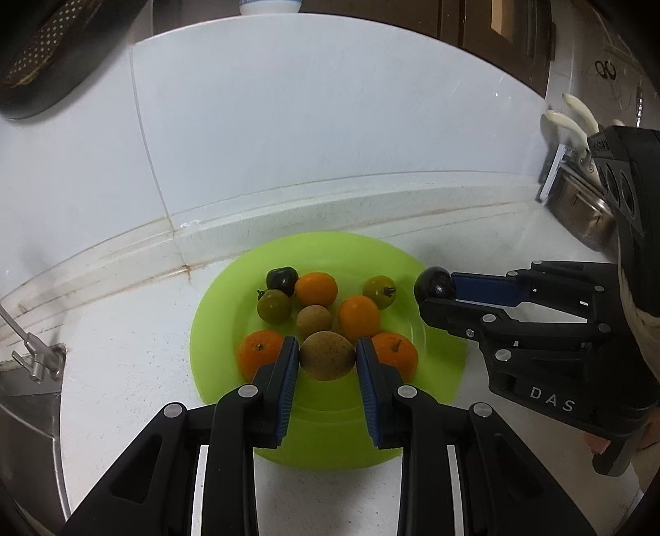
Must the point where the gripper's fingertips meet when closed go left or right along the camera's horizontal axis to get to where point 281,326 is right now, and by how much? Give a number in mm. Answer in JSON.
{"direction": "left", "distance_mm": 37}

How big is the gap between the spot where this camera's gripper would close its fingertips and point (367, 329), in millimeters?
55

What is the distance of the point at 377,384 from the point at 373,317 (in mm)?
101

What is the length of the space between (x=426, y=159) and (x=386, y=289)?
20.2 centimetres

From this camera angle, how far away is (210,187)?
216mm

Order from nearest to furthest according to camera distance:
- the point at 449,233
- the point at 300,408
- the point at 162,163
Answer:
1. the point at 300,408
2. the point at 162,163
3. the point at 449,233

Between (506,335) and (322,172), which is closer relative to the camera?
(506,335)

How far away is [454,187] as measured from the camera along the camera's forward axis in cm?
31.8

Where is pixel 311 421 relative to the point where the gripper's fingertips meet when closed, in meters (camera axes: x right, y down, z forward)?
(-0.010, 0.057, 0.015)

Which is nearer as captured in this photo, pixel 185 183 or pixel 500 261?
pixel 185 183

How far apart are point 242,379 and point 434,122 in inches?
13.20

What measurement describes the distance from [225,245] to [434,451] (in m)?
0.258

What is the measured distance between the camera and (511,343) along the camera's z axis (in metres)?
0.084

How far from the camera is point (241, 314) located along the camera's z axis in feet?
0.655

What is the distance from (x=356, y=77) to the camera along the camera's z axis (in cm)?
18.5

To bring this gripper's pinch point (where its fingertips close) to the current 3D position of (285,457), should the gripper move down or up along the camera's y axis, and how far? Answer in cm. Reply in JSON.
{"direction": "down", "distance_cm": 7.0}

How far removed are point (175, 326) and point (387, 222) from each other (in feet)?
0.888

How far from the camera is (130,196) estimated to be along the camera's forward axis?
18.1 cm

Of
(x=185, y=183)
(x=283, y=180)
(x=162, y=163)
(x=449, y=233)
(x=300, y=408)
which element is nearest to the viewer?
(x=300, y=408)

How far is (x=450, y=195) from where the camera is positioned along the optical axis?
325 mm

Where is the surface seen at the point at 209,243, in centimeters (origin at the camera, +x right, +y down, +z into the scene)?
(-12.3, -3.7, 24.5)

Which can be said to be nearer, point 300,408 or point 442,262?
point 300,408

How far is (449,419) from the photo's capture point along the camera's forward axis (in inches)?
2.53

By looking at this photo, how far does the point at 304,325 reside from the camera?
18.1 cm

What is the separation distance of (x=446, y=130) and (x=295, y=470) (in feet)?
1.260

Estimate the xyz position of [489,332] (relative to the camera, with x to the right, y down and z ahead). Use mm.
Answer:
(72, 23, 94)

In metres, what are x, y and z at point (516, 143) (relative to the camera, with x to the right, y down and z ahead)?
(0.340, -0.244, 0.311)
